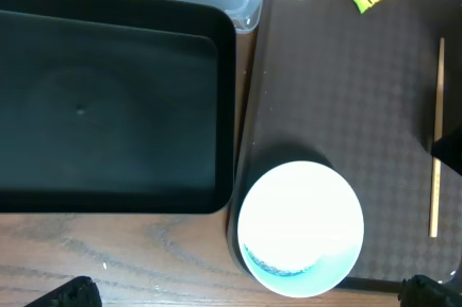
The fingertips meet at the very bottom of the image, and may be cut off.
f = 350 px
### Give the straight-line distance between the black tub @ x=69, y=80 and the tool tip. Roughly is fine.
roughly 11 inches

